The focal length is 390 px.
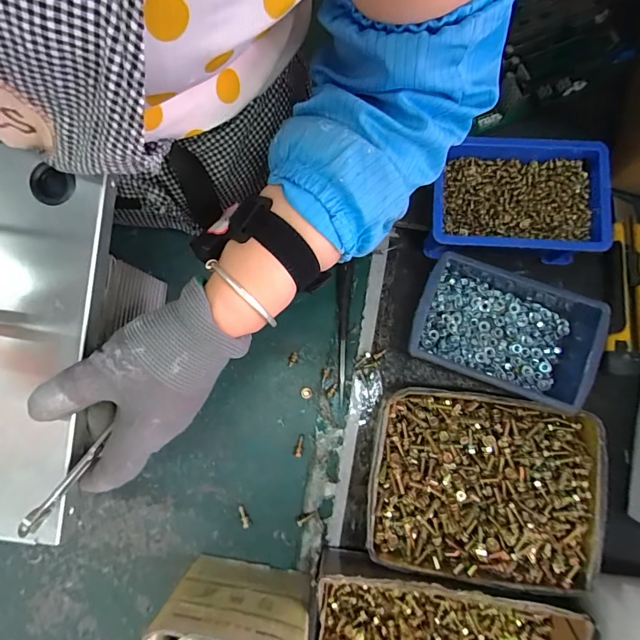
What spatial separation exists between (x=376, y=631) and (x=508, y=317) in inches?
11.59

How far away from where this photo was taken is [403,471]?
32.3cm

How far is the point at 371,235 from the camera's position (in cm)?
26.1

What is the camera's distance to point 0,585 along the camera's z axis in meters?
0.357

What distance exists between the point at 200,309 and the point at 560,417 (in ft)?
1.024

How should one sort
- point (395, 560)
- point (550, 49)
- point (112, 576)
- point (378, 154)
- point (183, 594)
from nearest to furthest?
point (378, 154) → point (183, 594) → point (395, 560) → point (112, 576) → point (550, 49)

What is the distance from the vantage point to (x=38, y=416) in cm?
23.8

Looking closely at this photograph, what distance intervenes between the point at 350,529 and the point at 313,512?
0.123 ft

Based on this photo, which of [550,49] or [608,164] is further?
[550,49]

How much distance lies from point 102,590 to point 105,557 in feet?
0.091

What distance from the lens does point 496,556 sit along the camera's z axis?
0.304 meters

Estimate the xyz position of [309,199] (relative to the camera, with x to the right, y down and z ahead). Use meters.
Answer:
(-0.006, -0.075, 0.243)

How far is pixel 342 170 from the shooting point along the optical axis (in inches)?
9.22

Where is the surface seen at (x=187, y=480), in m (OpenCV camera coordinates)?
(-0.123, 0.149, 0.364)

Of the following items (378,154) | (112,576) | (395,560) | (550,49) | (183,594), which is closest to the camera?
(378,154)

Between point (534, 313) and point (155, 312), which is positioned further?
point (534, 313)

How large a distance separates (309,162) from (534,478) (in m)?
0.298

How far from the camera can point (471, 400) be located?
0.332 metres

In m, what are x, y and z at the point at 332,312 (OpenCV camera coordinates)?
(0.012, -0.007, 0.377)

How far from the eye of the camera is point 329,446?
1.189ft

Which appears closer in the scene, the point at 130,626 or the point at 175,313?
the point at 175,313

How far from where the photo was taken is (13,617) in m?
0.352

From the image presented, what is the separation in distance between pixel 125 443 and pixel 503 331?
1.058 ft
